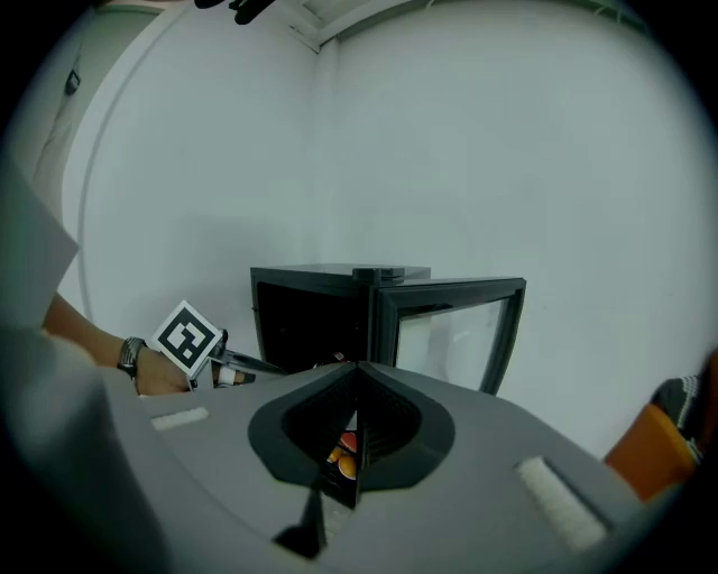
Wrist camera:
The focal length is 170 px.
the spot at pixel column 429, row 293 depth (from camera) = 17.1 centimeters
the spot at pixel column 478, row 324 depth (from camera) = 29.3 centimeters
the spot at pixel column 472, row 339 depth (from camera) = 29.6 centimeters
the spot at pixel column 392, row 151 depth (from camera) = 55.9 centimeters
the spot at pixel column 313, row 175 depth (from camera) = 76.8 centimeters
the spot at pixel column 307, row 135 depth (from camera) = 75.8 centimeters
